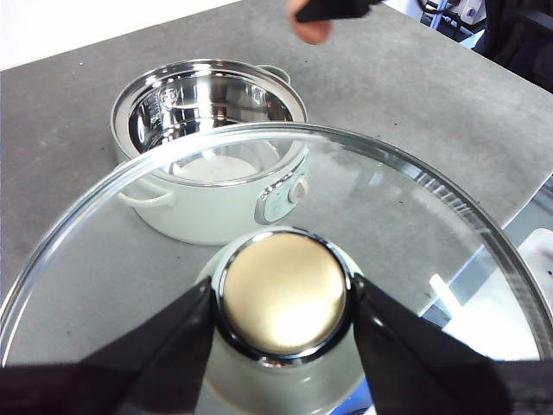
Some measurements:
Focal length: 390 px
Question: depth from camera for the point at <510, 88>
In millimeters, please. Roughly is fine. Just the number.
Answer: 829

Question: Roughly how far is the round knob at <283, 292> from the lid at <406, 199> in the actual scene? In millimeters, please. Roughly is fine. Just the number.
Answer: 520

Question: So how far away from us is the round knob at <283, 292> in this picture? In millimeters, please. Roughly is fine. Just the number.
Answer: 112

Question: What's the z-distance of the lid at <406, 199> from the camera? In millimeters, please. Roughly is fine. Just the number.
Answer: 595

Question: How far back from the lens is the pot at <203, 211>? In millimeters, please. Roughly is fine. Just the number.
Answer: 441

